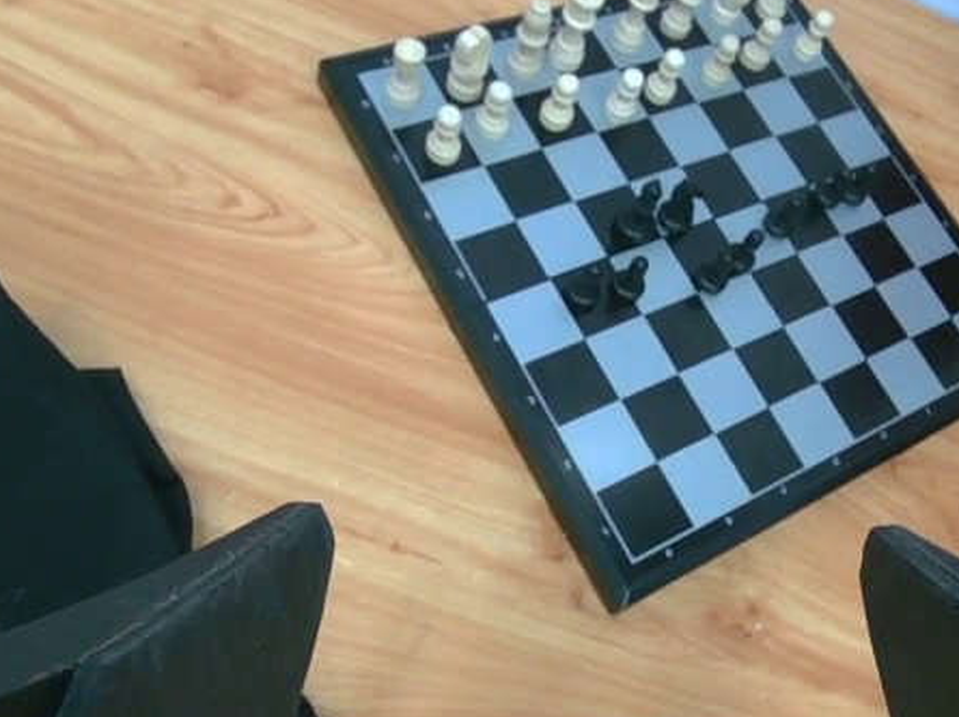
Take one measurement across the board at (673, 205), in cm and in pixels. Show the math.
Physical size ≈ 24.8 cm
Edge pixels: (586, 50), (831, 488)
Size in pixels = √((831 − 586)² + (488 − 50)²) = 502 px
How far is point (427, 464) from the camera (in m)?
0.383
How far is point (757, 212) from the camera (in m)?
0.461
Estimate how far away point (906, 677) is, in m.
0.125
